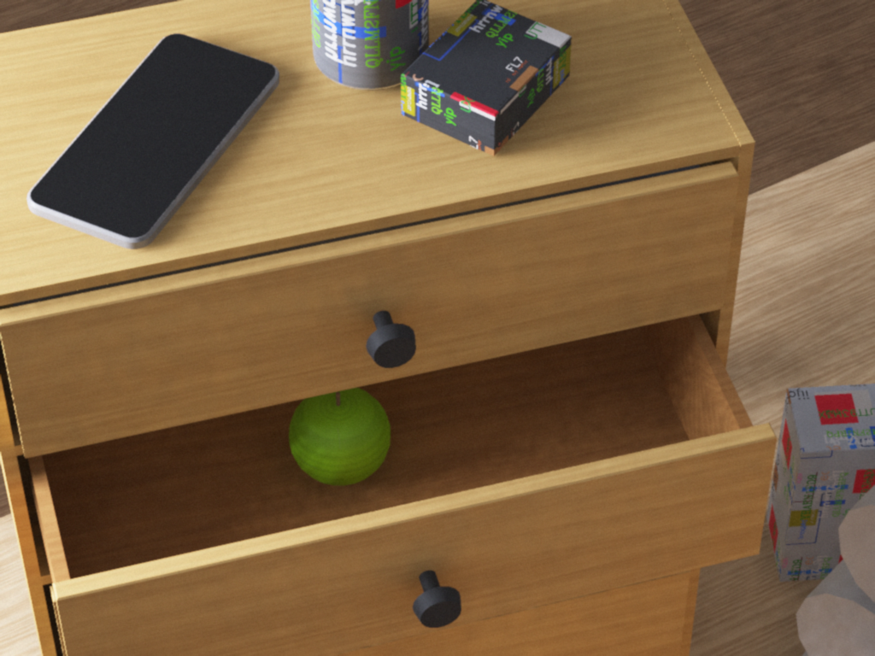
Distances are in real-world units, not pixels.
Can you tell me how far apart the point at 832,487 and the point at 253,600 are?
616 mm

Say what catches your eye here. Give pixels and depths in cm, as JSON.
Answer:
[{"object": "phone", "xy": [154, 141], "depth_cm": 135.0}]

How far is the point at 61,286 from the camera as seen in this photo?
1.292m

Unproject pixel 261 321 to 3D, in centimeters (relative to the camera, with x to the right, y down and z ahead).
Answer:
(-9.5, -0.3, 133.6)

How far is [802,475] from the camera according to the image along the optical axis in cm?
182.0

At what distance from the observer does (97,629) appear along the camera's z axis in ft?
4.404

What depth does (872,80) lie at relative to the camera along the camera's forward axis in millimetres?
3574

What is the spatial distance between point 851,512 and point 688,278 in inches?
10.63

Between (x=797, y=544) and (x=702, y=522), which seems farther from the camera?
(x=797, y=544)

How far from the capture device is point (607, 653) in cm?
167.1

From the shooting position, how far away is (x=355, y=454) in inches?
57.74

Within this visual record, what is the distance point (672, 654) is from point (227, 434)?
1.214 ft

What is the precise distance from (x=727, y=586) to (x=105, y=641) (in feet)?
2.281

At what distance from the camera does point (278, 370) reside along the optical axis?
136.9cm

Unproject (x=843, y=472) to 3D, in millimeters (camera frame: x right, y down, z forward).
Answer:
(300, 107, 1821)

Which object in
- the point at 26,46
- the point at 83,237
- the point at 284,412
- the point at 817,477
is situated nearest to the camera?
the point at 83,237

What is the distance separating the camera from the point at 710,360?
1.455m

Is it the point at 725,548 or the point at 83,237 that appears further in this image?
the point at 725,548
